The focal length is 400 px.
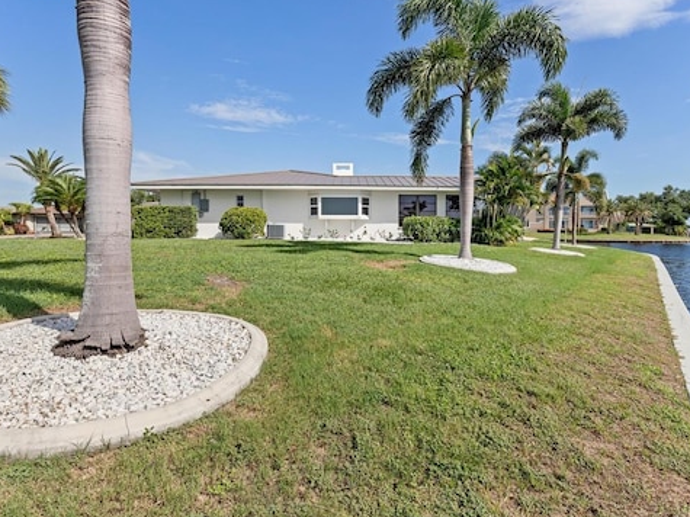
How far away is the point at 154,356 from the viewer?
4.44m

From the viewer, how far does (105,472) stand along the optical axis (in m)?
2.86

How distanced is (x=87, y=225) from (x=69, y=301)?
318 cm

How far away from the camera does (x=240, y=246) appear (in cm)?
1481

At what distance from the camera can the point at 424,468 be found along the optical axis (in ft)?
9.57

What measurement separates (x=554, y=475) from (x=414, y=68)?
10.3m

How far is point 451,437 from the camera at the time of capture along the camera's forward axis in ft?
10.7

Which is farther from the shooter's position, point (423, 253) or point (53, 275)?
point (423, 253)

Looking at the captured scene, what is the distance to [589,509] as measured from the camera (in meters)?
2.60

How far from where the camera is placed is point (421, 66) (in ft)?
34.3

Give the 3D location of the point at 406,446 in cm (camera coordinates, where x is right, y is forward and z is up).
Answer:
(48, 315, -146)

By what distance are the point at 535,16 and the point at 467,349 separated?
10299 millimetres

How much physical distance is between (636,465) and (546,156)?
33.7 metres

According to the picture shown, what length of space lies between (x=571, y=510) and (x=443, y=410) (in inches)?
48.3

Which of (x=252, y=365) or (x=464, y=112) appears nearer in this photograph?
(x=252, y=365)

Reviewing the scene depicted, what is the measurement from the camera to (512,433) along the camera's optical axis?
334cm

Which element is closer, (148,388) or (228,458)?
(228,458)

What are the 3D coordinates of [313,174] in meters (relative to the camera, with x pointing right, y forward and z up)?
(-2.02, 25.44, 5.39)

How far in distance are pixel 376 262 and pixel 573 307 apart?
5089 mm

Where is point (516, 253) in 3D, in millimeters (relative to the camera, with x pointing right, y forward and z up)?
(7047, 16096, 222)

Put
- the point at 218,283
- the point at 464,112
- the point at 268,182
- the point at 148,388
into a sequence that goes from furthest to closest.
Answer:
the point at 268,182 > the point at 464,112 > the point at 218,283 > the point at 148,388

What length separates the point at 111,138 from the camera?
14.1ft

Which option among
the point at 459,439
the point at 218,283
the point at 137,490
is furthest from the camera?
the point at 218,283
